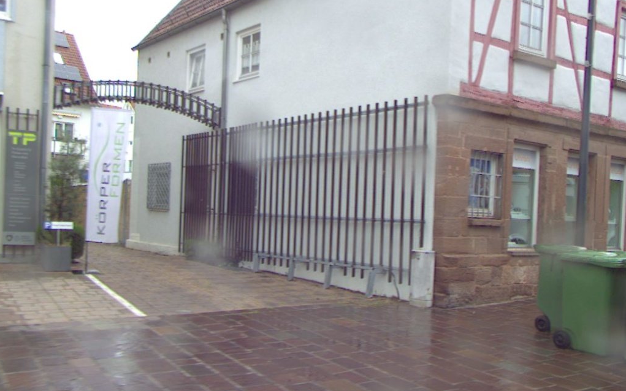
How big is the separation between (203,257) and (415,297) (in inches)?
218

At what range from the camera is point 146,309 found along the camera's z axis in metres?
7.60

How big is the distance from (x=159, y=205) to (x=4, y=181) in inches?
197

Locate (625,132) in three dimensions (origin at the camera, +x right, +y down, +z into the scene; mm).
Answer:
(6002, -1145, 12151)

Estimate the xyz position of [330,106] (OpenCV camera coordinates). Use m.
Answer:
(0.30, -1.51, 10.91)

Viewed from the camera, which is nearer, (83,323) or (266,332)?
(83,323)

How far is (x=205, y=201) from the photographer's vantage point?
14216 millimetres

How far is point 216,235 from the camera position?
44.3 ft

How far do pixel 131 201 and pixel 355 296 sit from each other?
9833mm

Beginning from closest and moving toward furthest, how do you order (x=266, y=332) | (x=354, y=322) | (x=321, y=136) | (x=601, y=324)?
(x=601, y=324), (x=354, y=322), (x=321, y=136), (x=266, y=332)

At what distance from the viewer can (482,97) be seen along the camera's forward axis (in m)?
9.79

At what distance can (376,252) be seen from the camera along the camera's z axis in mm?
9963

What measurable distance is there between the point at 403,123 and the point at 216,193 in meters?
5.60

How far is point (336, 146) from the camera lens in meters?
10.7

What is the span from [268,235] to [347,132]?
9.43ft

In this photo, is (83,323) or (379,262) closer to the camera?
(83,323)

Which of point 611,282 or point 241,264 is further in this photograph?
point 241,264

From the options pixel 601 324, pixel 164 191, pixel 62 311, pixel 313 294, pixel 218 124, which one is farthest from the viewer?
pixel 164 191

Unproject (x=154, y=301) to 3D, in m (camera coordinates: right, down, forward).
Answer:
(-2.18, 1.41, 8.12)

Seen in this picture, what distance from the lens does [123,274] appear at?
33.6 feet

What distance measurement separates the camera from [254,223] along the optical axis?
1243 cm

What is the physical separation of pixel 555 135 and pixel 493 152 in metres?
1.61

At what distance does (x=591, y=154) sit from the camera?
11628mm
